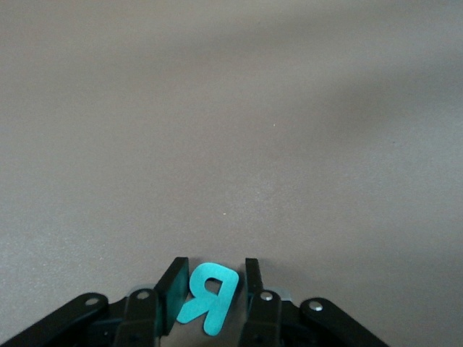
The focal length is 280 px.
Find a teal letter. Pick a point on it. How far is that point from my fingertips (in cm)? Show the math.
Where the fingertips would meet: pixel (216, 282), depth ≈ 16.4 cm
Teal letter: pixel (210, 303), depth ≈ 15.0 cm
Forward = object depth − fingertip depth = 15.0 − 16.4 = -1.4 cm
Right of the fingertips ≈ -0.2 cm
Down from the fingertips ≈ 0.6 cm
Total distance = √(forward² + right² + down²) = √((-1.4)² + (-0.2)² + 0.6²) = 1.5 cm
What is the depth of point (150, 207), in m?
0.167
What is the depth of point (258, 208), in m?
0.170
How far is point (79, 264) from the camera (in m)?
0.155
